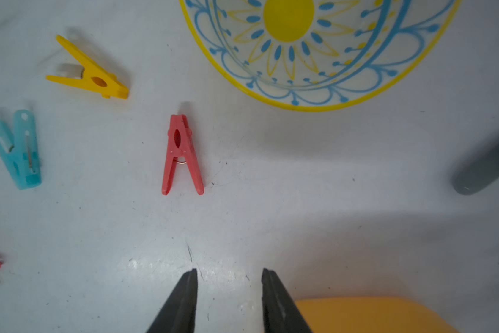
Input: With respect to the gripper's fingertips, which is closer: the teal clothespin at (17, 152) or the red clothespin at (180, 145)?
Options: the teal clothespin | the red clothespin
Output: the red clothespin
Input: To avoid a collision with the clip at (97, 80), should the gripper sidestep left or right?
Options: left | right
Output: right
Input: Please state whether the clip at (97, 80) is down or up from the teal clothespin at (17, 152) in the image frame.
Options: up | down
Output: up
